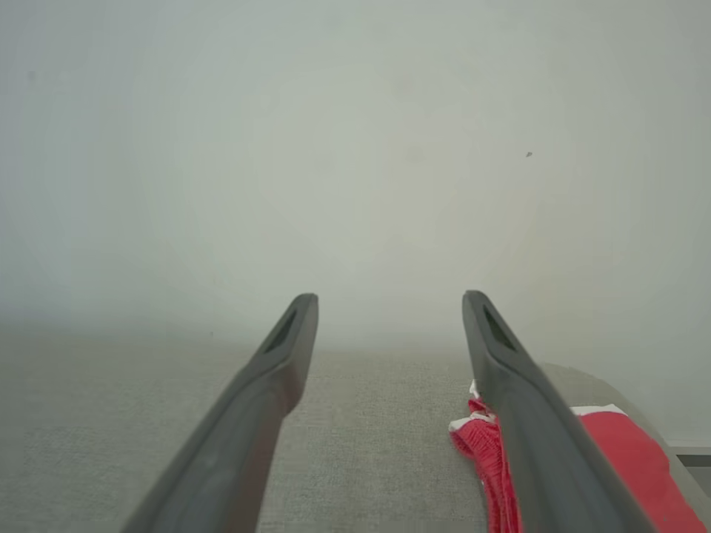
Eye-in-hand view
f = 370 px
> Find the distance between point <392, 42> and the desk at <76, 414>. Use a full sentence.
The 3D distance between point <392, 42> and the desk at <76, 414> comes to 45.2 centimetres.
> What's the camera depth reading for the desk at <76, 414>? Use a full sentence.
Measured from the camera, the desk at <76, 414> is 30.8 centimetres away.
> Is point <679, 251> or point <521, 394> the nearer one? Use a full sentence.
Point <679, 251> and point <521, 394> differ in depth, and the closer of them is point <521, 394>.
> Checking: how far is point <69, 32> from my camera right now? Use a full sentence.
Point <69, 32> lies at roughly 44.0 centimetres from the camera.
